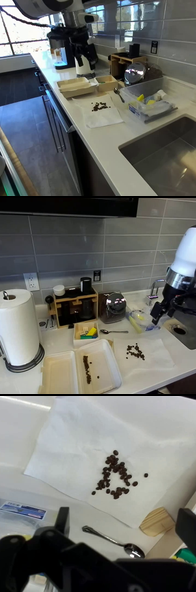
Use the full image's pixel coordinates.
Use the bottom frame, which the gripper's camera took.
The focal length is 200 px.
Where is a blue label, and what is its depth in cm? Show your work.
Location: (22, 509)
Edge pixels: (1, 505), (44, 515)
Span in pixels = √((44 - 1)² + (515 - 505)²) = 44 px
Real span ≈ 9.1 cm
Distance from the camera = focal length · real span / span in pixels = 200 · 9.1 / 44 = 41.4 cm
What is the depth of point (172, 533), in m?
0.45
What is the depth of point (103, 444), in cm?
37.0
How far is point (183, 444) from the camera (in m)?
0.36
